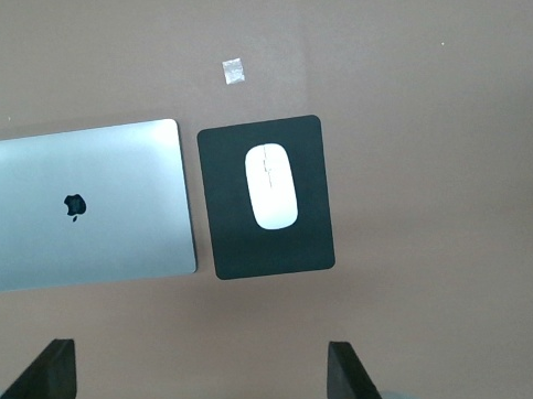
1. How far must the arm move sideways so the gripper is aligned with the mouse @ (270, 186)?
Right: 6.5 cm
2. Gripper-frame vertical error to the mouse @ (270, 186)?
Up: 3.0 cm
3. Tell me how much farther the gripper must advance to line up with the mouse @ (270, 186).
Roughly 41.3 cm
